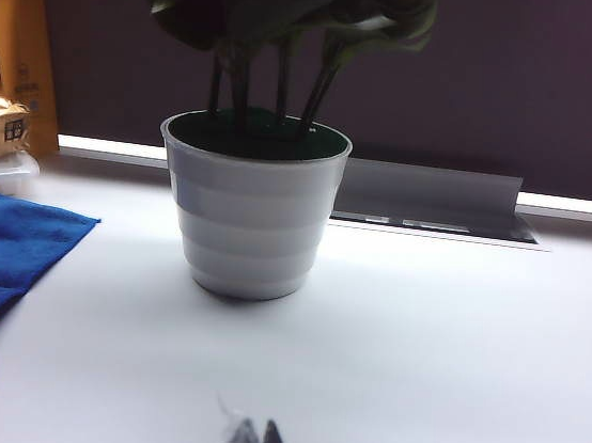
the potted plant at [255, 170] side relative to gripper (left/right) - Left.
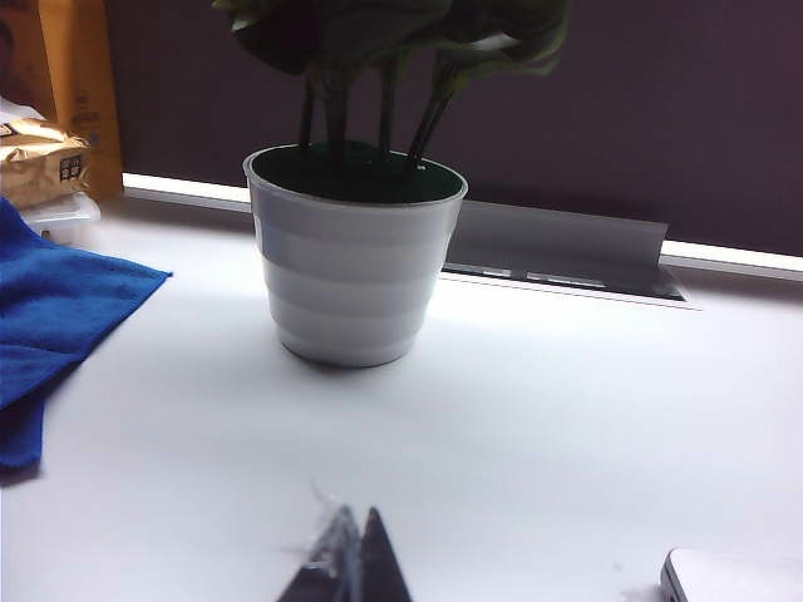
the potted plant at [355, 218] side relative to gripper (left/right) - Left.
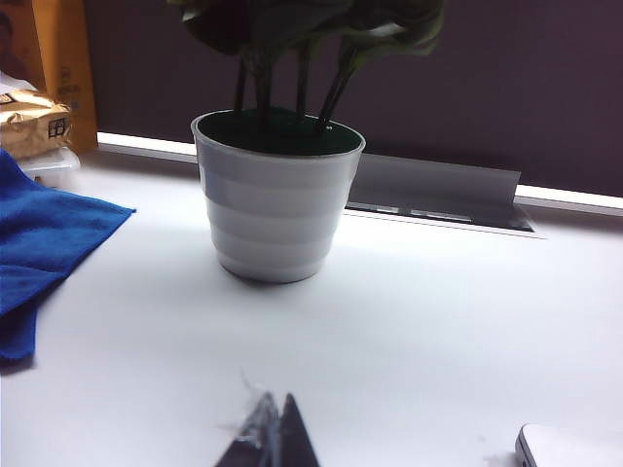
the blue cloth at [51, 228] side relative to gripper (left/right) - Left.
